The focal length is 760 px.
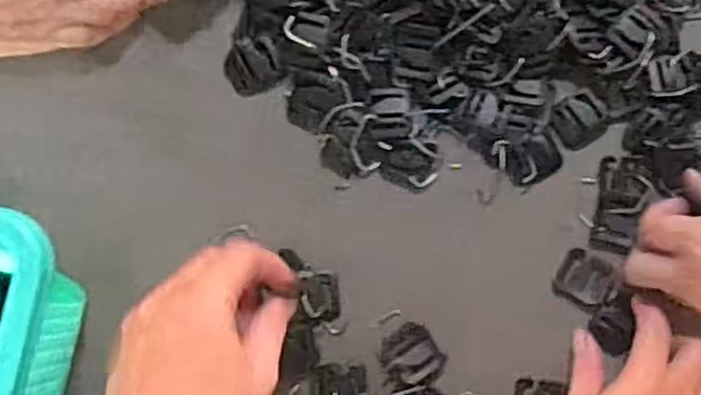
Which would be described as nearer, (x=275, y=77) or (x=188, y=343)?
(x=188, y=343)

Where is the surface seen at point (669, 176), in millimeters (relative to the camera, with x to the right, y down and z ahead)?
(206, -14, 468)

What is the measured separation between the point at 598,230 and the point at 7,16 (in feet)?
1.268

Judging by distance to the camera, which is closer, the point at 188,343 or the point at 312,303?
the point at 188,343

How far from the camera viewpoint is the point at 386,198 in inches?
19.92

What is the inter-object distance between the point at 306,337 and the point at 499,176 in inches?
6.23

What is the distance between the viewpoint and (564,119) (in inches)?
19.10

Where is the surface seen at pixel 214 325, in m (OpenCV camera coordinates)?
(-0.060, 0.058, 0.361)

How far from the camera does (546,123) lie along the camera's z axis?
48.5 cm

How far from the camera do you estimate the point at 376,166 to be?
49.8 cm

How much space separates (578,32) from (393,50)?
0.395 ft

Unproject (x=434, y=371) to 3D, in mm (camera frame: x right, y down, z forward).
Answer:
(52, 108, 467)

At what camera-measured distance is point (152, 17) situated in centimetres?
52.3

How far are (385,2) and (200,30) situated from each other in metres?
0.125

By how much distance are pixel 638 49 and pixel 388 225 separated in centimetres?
20.1

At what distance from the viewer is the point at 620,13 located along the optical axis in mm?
482

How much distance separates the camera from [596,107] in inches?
18.97

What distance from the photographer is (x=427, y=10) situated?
48.5 centimetres

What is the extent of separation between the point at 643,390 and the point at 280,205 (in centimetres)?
25.0

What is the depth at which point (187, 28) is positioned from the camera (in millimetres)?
526
